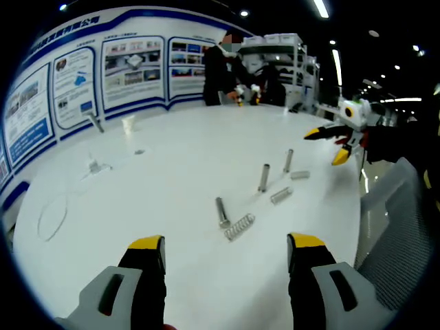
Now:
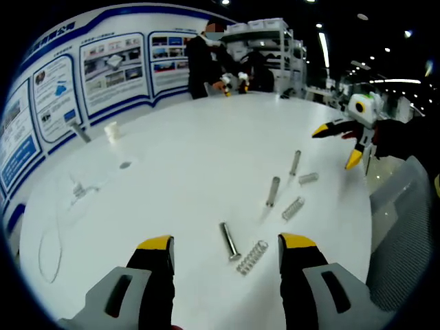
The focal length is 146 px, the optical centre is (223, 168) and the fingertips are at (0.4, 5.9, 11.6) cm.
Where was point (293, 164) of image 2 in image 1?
[286, 162]
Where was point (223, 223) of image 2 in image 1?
[218, 198]
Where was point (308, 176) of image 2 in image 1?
[300, 172]
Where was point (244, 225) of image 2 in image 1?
[236, 202]
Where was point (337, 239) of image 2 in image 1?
[323, 226]
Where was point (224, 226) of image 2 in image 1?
[219, 200]
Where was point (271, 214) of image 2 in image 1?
[261, 198]
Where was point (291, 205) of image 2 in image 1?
[280, 192]
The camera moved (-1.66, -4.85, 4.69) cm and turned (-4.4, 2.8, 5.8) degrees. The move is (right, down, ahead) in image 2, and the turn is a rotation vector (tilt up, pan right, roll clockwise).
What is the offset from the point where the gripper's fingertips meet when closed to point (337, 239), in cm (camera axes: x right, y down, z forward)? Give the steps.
In image 1: (323, 226)
Lens distortion: too large to triangulate
Depth ~ 16.1 cm
Right of the camera ~ 18.6 cm
Down from the camera ~ 11.5 cm
From the fingertips = (right, down, depth) - fingertips = (18.6, 11.5, 16.1) - (0.4, 5.9, 11.6) = (18.2, 5.6, 4.5) cm
Between the fingers? no
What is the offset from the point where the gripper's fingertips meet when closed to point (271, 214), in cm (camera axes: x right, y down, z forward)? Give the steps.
In image 1: (261, 198)
Lens distortion: too large to triangulate
Depth ~ 22.1 cm
Right of the camera ~ 7.8 cm
Down from the camera ~ 7.5 cm
From the fingertips = (right, down, depth) - fingertips = (7.8, 7.5, 22.1) - (0.4, 5.9, 11.6) = (7.4, 1.6, 10.5) cm
Between the fingers? no
